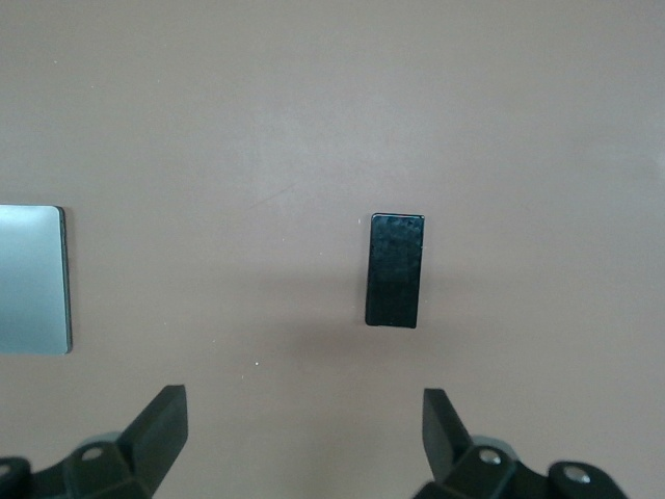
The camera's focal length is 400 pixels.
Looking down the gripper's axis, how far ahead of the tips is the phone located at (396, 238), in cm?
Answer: approx. 39.2 cm
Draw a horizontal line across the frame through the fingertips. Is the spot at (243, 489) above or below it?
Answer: below
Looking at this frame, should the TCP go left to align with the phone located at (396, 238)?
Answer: no
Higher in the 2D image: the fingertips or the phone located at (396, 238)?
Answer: the phone located at (396, 238)
